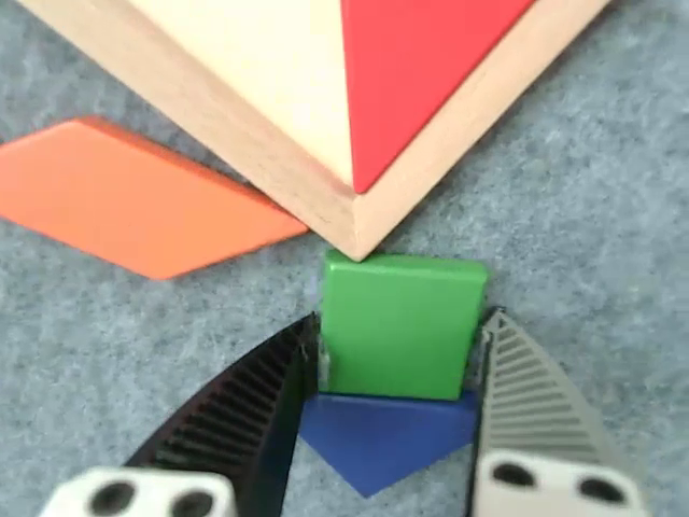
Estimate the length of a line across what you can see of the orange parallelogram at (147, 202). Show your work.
Real span ≈ 2.6 cm
Edge pixels: (121, 266), (169, 150)
Span in pixels = √((169 - 121)² + (266 - 150)²) = 126 px
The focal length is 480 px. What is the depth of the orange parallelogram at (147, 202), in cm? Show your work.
Depth = focal length × real span / span in pixels = 480 × 2.6 / 126 = 9.9 cm
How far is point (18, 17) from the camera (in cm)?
9.1
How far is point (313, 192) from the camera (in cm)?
9.6
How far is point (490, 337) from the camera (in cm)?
11.0
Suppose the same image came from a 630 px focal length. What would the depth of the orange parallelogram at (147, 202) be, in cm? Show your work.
Depth = focal length × real span / span in pixels = 630 × 2.6 / 126 = 13.0 cm
